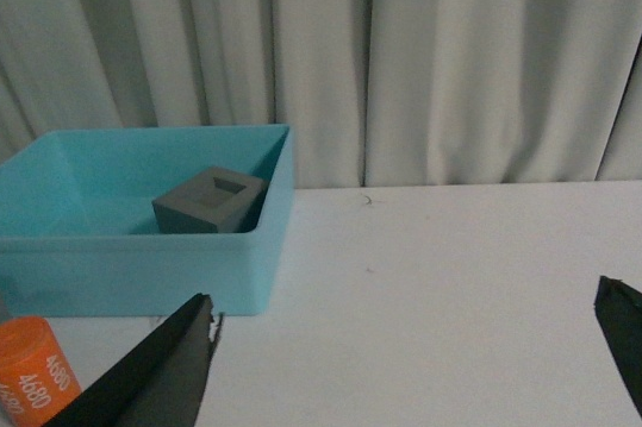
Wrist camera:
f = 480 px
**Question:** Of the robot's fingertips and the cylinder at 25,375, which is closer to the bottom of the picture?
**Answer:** The cylinder at 25,375 is closer to the bottom edge than the robot's fingertips.

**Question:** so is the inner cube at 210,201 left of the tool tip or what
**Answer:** Yes

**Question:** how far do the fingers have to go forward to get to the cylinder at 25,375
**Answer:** I'd say 13.8 cm.

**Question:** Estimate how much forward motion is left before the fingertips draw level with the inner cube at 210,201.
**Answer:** 34.3 cm from the fingertips.

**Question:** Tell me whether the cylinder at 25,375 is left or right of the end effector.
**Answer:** Pretty sure it's left.

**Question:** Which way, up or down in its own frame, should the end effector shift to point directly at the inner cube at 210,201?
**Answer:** It's down.

